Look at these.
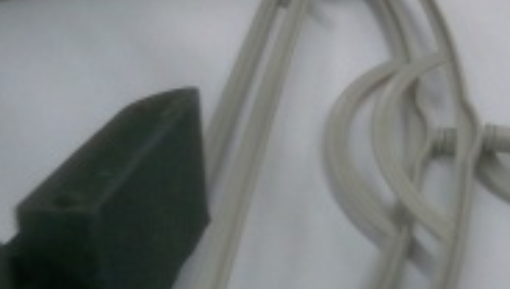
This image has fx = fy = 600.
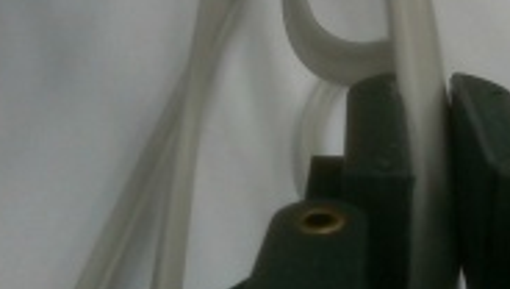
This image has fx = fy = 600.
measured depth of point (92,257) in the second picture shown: 232 millimetres
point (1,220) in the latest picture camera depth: 241 millimetres
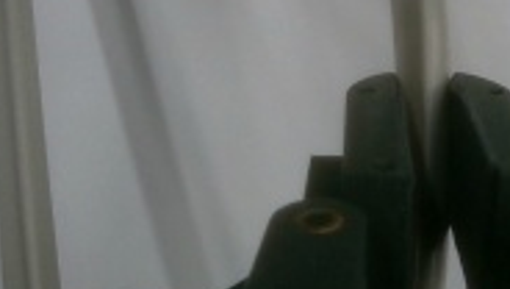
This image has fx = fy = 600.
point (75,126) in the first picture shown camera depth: 311 millimetres
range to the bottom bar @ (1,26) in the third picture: 179 millimetres
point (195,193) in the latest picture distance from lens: 187 millimetres
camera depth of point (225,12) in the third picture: 193 millimetres
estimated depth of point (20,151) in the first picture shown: 301 millimetres
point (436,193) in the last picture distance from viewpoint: 95 millimetres
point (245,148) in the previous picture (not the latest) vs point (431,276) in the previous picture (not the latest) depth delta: 176 millimetres
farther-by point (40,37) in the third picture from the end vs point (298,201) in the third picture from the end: 90 millimetres
